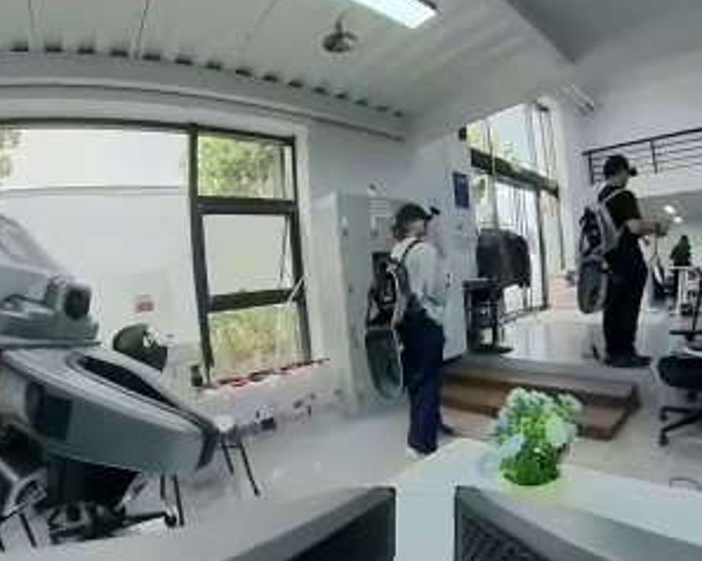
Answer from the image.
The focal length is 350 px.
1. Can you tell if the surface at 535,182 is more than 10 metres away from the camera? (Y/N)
N
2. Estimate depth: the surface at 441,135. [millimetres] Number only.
3430
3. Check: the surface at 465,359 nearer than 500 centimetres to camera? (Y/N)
Y
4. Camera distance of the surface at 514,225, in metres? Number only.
4.615
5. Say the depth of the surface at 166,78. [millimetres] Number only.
2460
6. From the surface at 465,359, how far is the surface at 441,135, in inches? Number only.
89.5
